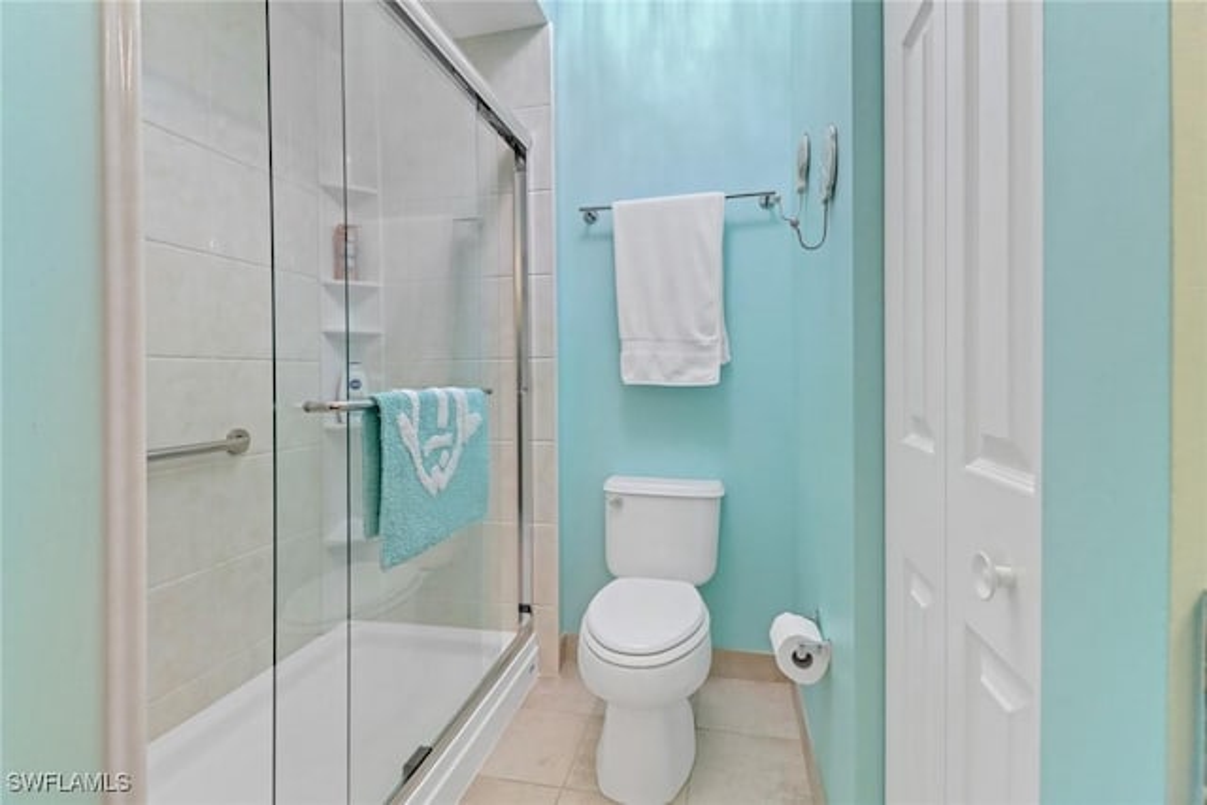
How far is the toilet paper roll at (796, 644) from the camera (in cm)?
115.0
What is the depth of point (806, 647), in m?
1.159
